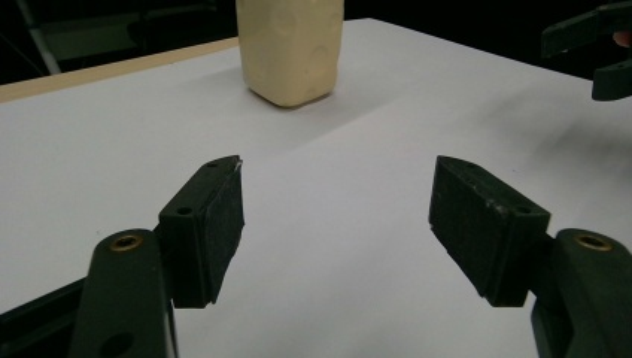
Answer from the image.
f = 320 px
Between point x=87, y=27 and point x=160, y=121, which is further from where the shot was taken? Point x=87, y=27.
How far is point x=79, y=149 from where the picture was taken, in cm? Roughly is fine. 26 cm.
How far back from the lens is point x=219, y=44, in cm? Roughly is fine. 53 cm.
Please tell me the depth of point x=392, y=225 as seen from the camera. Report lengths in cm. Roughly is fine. 22 cm.
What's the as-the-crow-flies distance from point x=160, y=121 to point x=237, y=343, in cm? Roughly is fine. 22 cm.
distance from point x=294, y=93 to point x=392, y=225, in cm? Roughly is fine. 17 cm.
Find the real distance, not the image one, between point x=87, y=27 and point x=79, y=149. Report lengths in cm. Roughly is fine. 149 cm.
